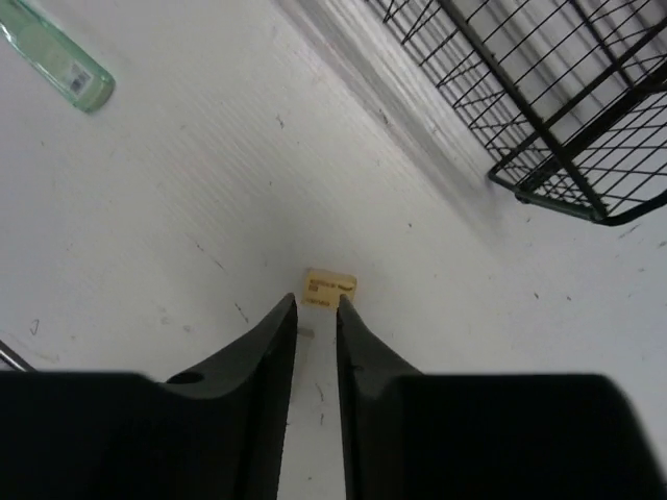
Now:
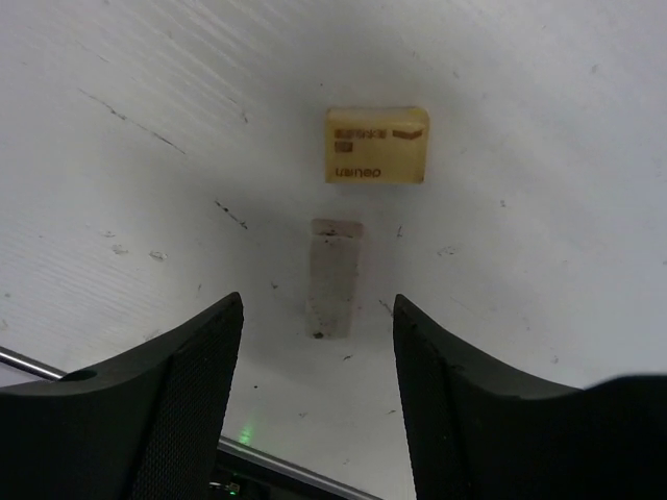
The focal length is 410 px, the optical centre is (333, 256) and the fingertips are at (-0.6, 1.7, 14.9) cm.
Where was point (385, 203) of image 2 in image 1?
[328, 322]
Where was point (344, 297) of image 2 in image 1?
[296, 374]
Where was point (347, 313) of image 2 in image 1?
[297, 386]
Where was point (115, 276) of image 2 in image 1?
[153, 337]
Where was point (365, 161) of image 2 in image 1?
[322, 297]
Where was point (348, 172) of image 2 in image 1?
[313, 301]
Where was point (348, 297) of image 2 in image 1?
[299, 375]
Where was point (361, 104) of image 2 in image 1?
[325, 269]
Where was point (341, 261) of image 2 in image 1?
[299, 350]
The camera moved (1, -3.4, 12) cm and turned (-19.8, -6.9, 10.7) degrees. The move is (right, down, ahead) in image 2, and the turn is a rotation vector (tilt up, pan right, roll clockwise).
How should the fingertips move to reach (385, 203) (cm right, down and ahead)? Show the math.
Match in image 1: (328, 322)
Lens distortion: small
Corrected for the turn = (328, 322) rotated by (19.8, 6.9, -10.7) degrees = (377, 175)
Disparity in y = 175 - 203 = -28 px
Pixels from centre = 175 - 256 = -81 px
Depth = (focal length * move down - pixels from centre * move ahead) / disparity = (410 * (-3.4) - (-81) * 12) / (-28) = (-1394 - (-972)) / (-28) = -422 / (-28) = 15.1 cm
Right of the camera = (x - centre x) * depth / focal length = (385 - 333) * 15.1 / 410 = 1.9 cm
Down from the camera = (y - centre y) * depth / focal length = (203 - 256) * 15.1 / 410 = -2.0 cm
From the fingertips = (right, down, depth) - fingertips = (1.9, -2.0, 15.1) - (-0.6, 1.7, 14.9) = (2.5, -3.7, 0.2) cm
If I closed now, would that point be between the fingertips? no
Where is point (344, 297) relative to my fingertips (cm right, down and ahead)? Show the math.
Match in image 1: (296, 374)
Lens distortion: small
Corrected for the turn = (296, 374) rotated by (19.8, 6.9, -10.7) degrees = (355, 230)
Disparity in y = 230 - 297 = -67 px
Pixels from centre = 230 - 256 = -26 px
Depth = (focal length * move down - pixels from centre * move ahead) / disparity = (410 * (-3.4) - (-26) * 12) / (-67) = (-1394 - (-312)) / (-67) = -1082 / (-67) = 16.1 cm
Right of the camera = (x - centre x) * depth / focal length = (344 - 333) * 16.1 / 410 = 0.4 cm
Down from the camera = (y - centre y) * depth / focal length = (297 - 256) * 16.1 / 410 = 1.6 cm
From the fingertips = (right, down, depth) - fingertips = (0.4, 1.6, 16.1) - (-0.6, 1.7, 14.9) = (1.0, -0.1, 1.2) cm
If I closed now, would that point be between the fingertips? maybe
